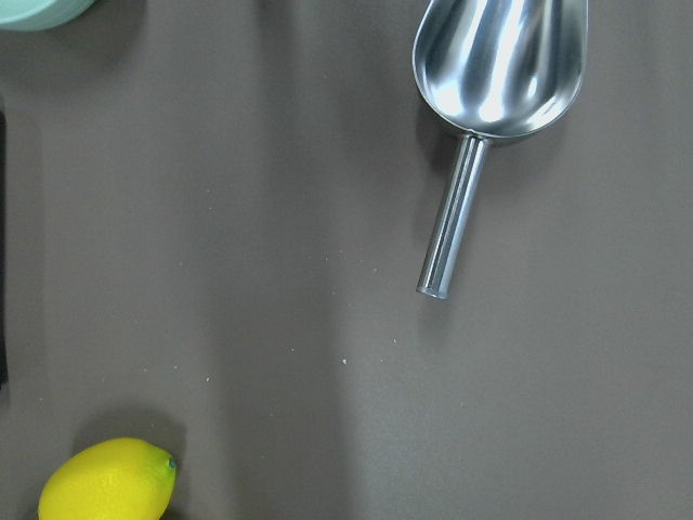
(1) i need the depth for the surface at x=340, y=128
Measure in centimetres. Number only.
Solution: 33.6
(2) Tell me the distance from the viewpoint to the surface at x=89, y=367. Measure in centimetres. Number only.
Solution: 35.9
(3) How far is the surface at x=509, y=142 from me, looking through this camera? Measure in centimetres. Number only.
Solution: 28.6
